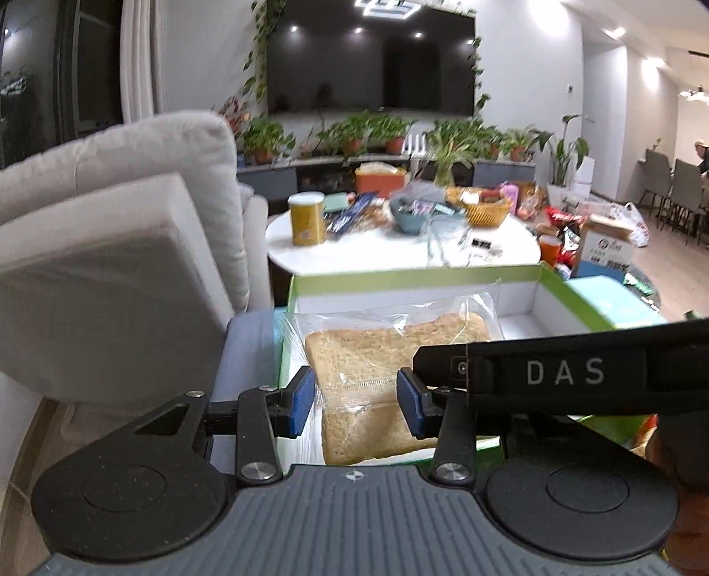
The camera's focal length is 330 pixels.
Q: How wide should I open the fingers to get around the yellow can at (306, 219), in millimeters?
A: Around 79 mm, I'd say.
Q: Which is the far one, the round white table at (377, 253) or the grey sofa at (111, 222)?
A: The more distant is the round white table.
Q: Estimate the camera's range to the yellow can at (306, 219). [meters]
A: The depth is 0.760 m.
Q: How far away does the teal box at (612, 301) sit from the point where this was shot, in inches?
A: That's 14.7 in.
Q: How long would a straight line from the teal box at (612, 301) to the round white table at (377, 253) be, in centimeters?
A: That's roughly 50.7 cm.
